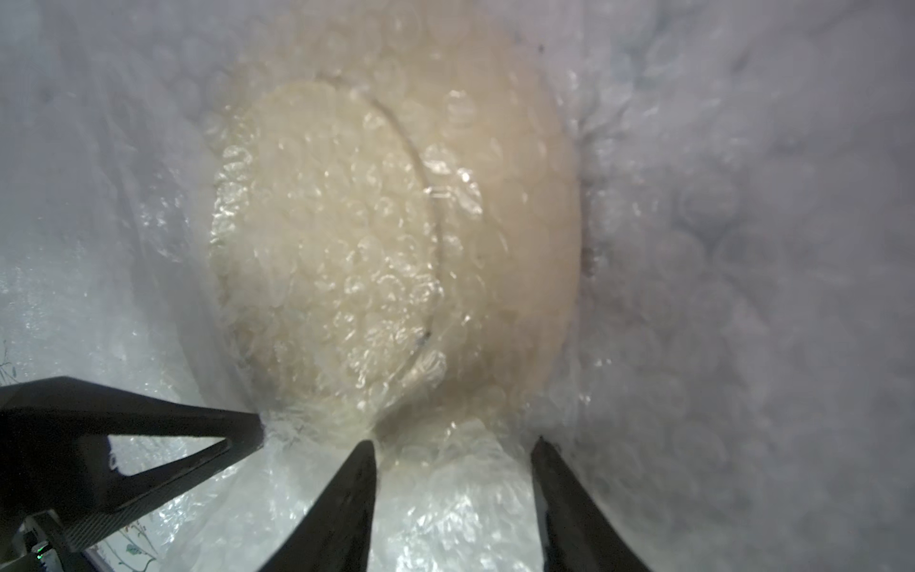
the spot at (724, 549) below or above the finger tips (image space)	below
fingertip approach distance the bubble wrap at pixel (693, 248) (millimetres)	9
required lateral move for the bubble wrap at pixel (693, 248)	right
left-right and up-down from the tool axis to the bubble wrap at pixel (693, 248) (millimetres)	56 to the right; 61 up
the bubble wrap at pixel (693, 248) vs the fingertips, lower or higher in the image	higher
